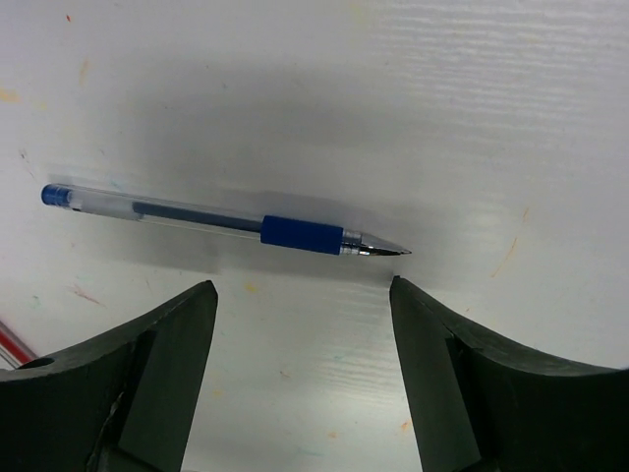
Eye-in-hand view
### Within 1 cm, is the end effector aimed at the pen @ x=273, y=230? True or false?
false

